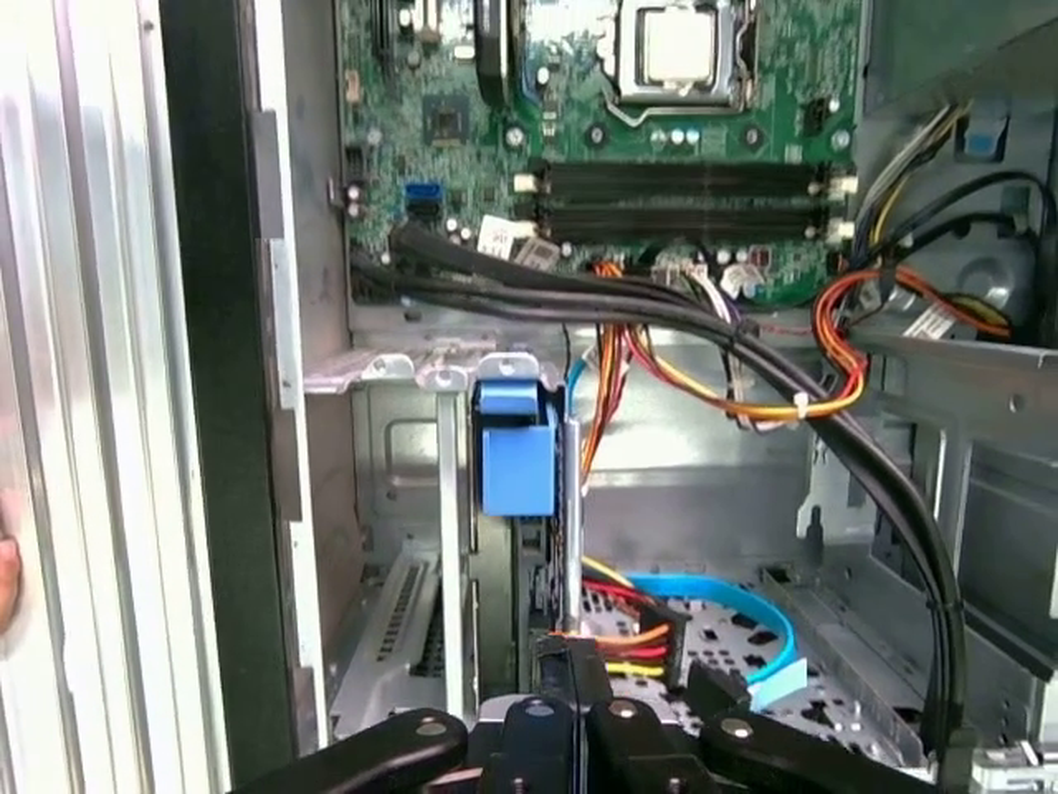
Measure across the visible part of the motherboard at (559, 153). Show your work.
Real span: about 24.4 cm
Opposite edges: (346, 153), (850, 153)
Apparent span = 850 - 346 = 504 px
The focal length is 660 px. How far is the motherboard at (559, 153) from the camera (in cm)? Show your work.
Distance = focal length * real span / apparent span = 660 * 24.4 / 504 = 32.0 cm
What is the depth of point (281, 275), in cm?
17.2
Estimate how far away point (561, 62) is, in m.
0.307
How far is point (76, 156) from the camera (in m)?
0.326
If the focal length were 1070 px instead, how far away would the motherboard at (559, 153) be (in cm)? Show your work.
Distance = focal length * real span / apparent span = 1070 * 24.4 / 504 = 51.8 cm
